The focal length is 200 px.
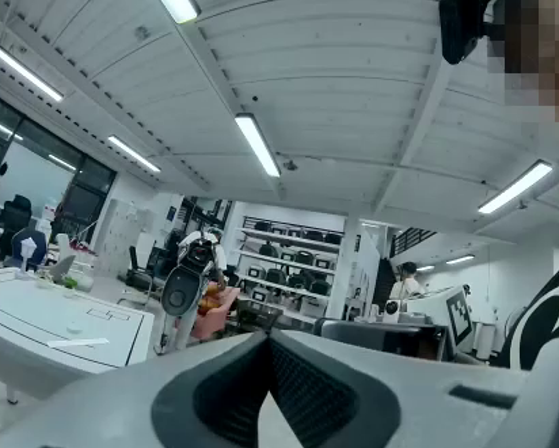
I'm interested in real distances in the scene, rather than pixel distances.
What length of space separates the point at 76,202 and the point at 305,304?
5.597m

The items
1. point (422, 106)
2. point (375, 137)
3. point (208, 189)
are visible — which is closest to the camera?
point (422, 106)

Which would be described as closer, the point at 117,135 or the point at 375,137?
the point at 375,137

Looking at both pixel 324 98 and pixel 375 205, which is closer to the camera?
pixel 324 98

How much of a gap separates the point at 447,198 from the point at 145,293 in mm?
6027

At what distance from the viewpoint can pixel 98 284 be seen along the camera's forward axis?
307.2 cm

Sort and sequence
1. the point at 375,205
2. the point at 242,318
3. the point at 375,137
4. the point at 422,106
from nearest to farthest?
1. the point at 422,106
2. the point at 375,137
3. the point at 242,318
4. the point at 375,205

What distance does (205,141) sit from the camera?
3.165 m

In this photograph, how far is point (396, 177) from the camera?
2.566 m

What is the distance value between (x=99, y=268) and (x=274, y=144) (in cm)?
467.4

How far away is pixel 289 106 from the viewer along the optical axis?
7.045 ft

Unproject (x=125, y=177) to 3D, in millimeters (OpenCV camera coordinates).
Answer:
(-4014, -1272, 4503)

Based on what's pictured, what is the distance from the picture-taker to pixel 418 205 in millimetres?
3455

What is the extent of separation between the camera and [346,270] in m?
3.509

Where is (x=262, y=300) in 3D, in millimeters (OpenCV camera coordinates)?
(-297, 1391, 3554)

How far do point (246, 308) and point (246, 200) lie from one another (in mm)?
2447

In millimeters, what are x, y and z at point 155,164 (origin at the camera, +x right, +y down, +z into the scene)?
(-2459, -1205, 3610)

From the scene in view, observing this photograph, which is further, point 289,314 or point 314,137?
point 289,314

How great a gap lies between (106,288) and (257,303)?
116.05 inches

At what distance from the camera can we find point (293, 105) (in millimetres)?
2110

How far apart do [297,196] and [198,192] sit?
2.576m

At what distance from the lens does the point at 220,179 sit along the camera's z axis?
4566 mm

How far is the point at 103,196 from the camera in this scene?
167.13 inches
